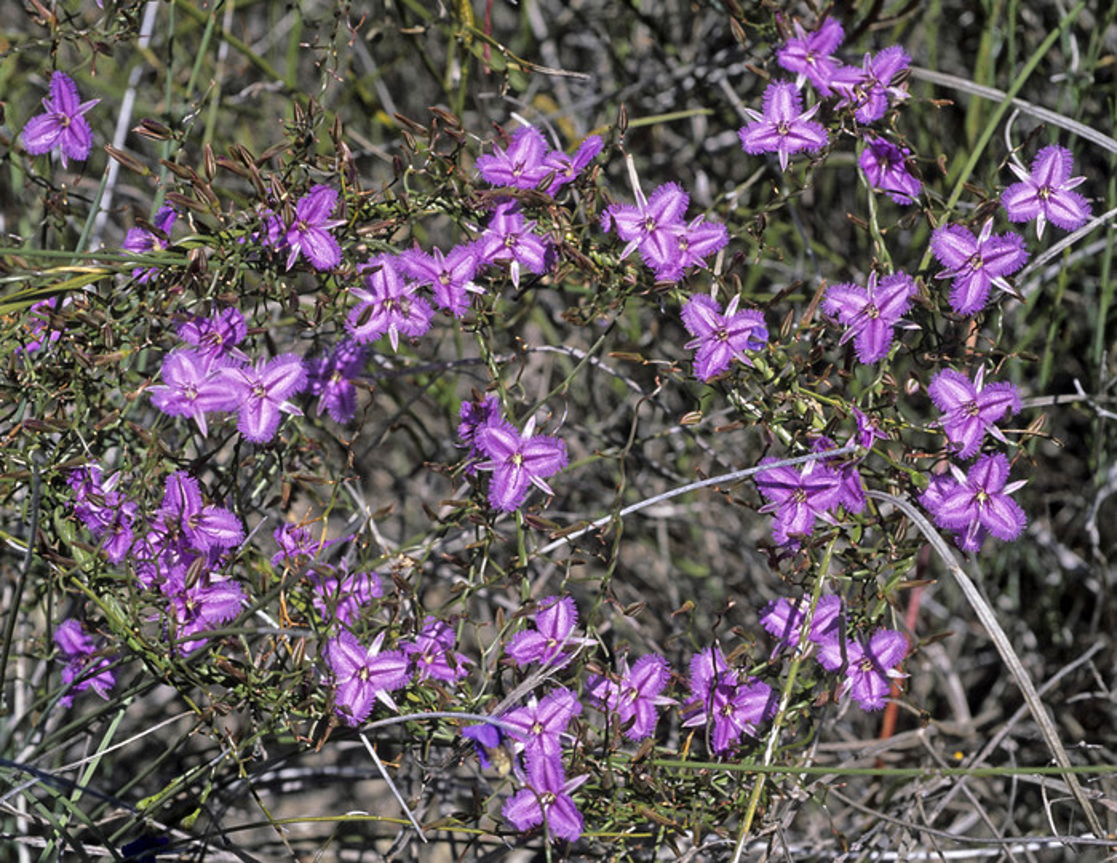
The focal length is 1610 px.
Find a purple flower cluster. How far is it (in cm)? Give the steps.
Pixel: (168, 548)
Opposite edges: (87, 465), (234, 617)
Size in the image = √((234 - 87)² + (617 - 465)²) = 211 px
Real size ≈ 6.7 cm
Depth = focal length × real size / size in the image = 1610 × 6.7 / 211 = 51.1 cm
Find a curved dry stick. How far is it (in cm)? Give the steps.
Pixel: (1001, 649)
Opposite edges: (886, 493), (1103, 835)
Size in the image = √((1103 - 886)² + (835 - 493)²) = 405 px
Real size ≈ 12.6 cm
Depth = focal length × real size / size in the image = 1610 × 12.6 / 405 = 50.1 cm
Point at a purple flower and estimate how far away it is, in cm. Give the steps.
Pixel: (977, 502)
Opposite edges: (921, 502), (1018, 504)
Size in the image = √((1018 - 921)² + (504 - 502)²) = 97 px
Real size ≈ 3.0 cm
Depth = focal length × real size / size in the image = 1610 × 3.0 / 97 = 49.8 cm
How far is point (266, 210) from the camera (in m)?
0.510
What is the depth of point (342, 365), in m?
0.560
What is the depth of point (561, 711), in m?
0.498
